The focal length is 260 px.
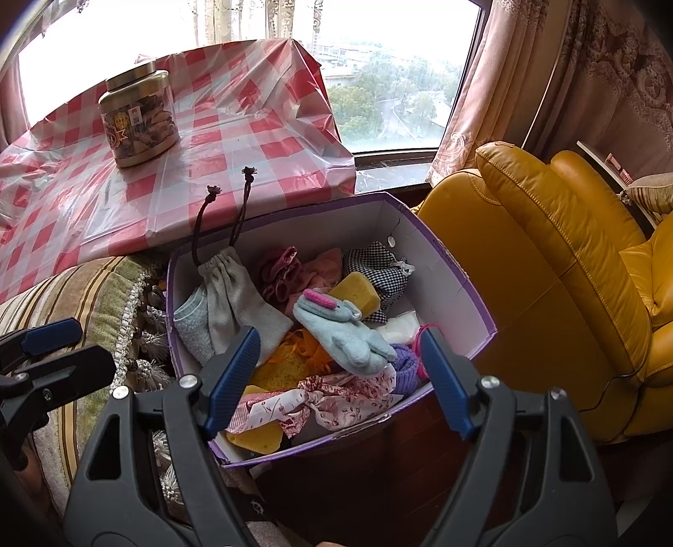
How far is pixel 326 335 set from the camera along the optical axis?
221mm

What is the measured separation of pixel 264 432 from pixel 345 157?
35.8 cm

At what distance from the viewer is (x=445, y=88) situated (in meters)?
1.10

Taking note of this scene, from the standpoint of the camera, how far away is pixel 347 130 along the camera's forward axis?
46.93 inches

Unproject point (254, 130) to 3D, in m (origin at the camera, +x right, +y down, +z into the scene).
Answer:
(-0.150, -0.233, 0.396)

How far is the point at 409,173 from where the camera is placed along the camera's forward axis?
1.31 meters

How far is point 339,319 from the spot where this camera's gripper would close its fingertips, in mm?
121

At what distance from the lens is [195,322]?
0.721ft

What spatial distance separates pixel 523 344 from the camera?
0.46 metres

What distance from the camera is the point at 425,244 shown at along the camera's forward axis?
0.33 meters

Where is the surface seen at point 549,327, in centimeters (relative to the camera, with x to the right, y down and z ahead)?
(42.8, 13.1, 39.0)

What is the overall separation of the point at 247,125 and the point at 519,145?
4.846ft

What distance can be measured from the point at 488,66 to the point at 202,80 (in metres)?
0.97

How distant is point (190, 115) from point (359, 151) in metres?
1.00

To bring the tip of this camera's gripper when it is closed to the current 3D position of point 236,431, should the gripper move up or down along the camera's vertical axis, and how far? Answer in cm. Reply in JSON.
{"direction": "down", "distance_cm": 11.5}

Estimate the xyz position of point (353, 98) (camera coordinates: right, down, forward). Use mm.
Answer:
(63, -771, 1039)

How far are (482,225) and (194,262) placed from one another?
1.744 ft

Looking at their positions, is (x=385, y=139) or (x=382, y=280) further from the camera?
(x=385, y=139)

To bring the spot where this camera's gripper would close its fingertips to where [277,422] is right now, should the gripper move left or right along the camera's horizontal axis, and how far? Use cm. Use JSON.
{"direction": "left", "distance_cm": 6.1}

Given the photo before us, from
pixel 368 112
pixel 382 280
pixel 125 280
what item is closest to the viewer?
pixel 125 280

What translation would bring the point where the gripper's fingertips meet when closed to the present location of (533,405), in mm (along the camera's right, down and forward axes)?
(63, 11, -71)

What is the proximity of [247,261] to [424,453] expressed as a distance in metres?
0.72

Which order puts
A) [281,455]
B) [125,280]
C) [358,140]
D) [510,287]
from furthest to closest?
[358,140] → [510,287] → [125,280] → [281,455]

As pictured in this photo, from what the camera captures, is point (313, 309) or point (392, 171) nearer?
point (313, 309)

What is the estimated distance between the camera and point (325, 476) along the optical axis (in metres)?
0.51

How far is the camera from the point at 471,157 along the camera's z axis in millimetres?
983
